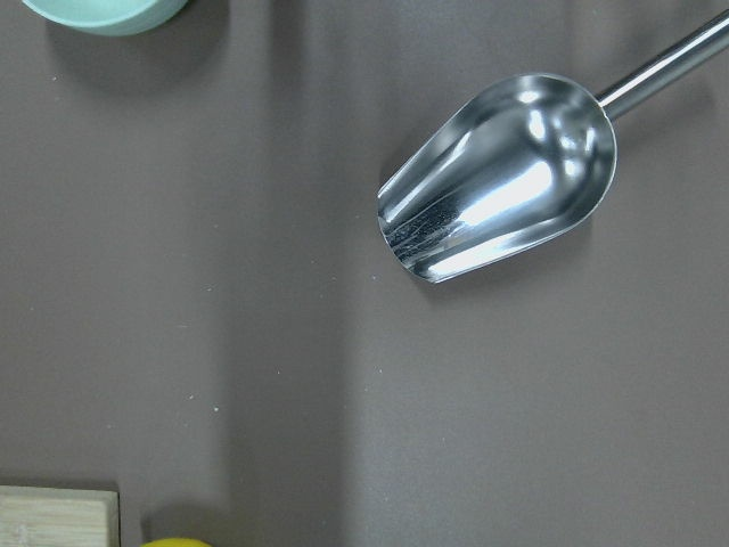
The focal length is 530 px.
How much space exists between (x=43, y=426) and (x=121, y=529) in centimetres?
9.2

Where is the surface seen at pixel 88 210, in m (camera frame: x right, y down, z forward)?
(-0.196, -0.044, 0.372)

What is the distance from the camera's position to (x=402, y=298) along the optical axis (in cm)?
35.1

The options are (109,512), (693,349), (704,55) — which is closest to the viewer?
(704,55)

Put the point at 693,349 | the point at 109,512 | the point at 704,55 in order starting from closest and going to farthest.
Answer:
the point at 704,55, the point at 693,349, the point at 109,512

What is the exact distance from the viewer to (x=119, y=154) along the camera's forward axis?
0.37 m

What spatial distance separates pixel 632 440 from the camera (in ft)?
1.11

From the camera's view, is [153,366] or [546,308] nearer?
[546,308]

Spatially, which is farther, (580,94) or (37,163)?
(37,163)

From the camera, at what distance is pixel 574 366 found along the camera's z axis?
0.34 m

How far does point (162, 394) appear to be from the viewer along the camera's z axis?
36.9 cm

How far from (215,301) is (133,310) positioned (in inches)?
2.36

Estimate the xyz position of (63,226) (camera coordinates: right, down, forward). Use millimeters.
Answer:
(-215, -32, 374)

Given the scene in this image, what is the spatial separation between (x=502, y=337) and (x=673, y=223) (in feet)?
0.42

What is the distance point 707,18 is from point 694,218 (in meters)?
0.13

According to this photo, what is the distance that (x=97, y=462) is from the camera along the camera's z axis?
1.227 ft

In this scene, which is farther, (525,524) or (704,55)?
(525,524)

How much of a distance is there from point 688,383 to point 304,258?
26.1 centimetres

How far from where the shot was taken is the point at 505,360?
1.133 ft

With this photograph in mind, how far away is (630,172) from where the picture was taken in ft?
1.10

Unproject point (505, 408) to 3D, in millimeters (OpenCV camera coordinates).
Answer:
(91, 90, 346)

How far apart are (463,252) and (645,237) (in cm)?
11.9

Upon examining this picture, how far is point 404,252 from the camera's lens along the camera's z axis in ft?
1.12
